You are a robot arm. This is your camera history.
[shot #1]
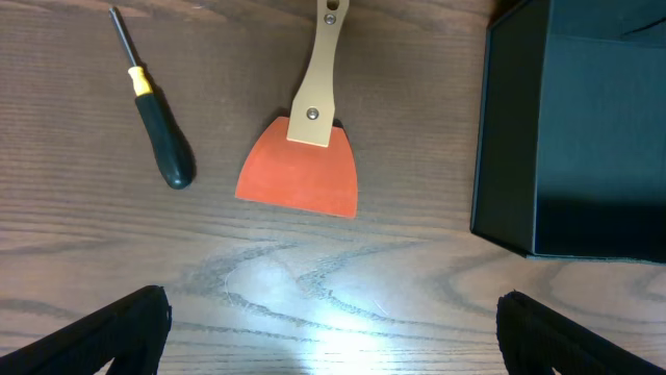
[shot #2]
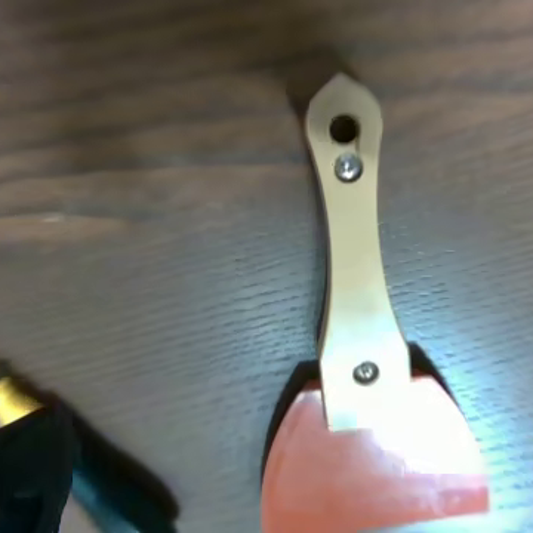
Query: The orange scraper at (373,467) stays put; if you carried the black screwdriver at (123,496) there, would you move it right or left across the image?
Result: right
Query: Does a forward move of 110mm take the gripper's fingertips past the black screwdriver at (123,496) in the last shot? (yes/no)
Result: yes
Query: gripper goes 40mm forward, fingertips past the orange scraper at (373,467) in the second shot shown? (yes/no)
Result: no
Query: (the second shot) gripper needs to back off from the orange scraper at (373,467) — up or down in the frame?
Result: up
